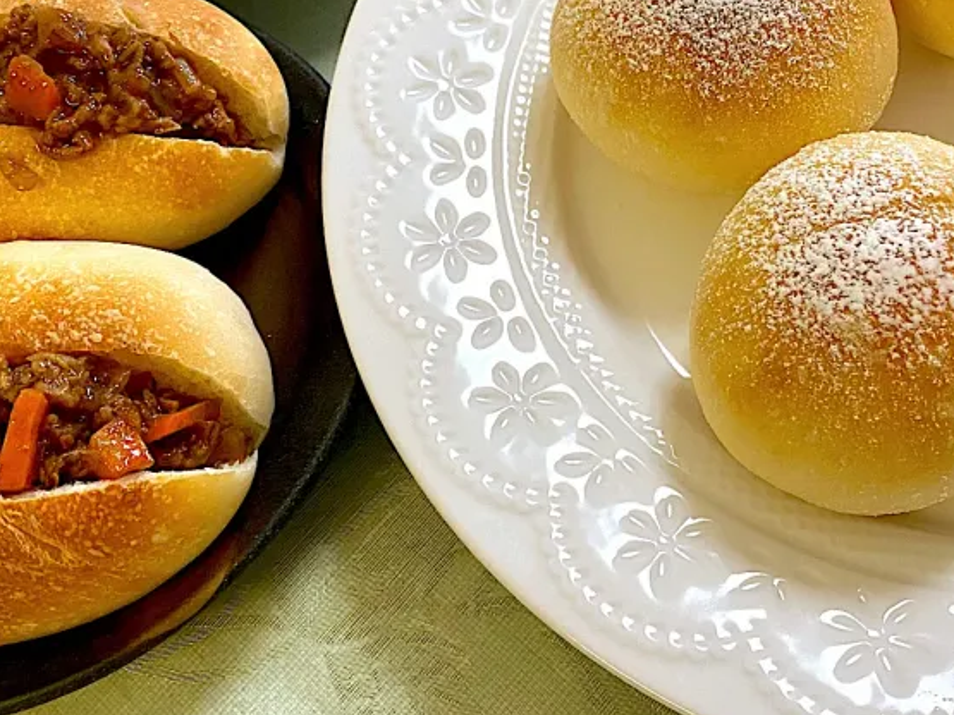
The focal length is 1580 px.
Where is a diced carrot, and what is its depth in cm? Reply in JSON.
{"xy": [21, 442], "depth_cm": 31.0}
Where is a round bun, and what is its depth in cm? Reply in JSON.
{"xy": [110, 172], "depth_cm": 35.0}
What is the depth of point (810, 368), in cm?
29.0
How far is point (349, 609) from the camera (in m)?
0.33
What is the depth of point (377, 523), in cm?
33.7
